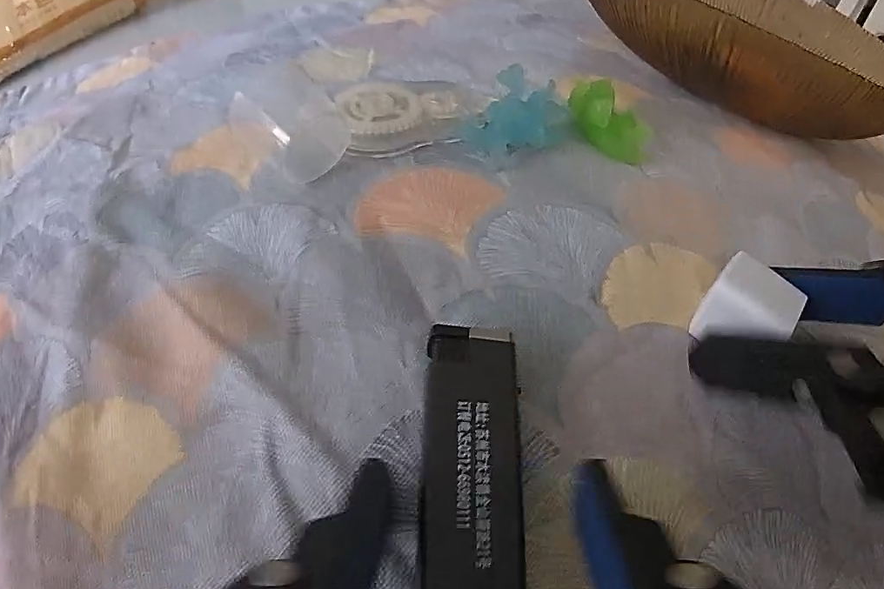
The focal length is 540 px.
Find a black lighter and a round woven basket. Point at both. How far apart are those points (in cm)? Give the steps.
Black lighter: pixel (472, 478), depth ≈ 11.7 cm
Round woven basket: pixel (709, 19), depth ≈ 20.0 cm
Gap across the image ≈ 20.9 cm
Depth gap = 20.0 - 11.7 = 8.3 cm
Distance = sqrt(gap across the image^2 + depth gap^2) = sqrt(20.9^2 + 8.3^2) = 22.5 cm
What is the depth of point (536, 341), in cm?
16.0
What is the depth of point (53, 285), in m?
0.147
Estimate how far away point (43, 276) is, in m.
0.149
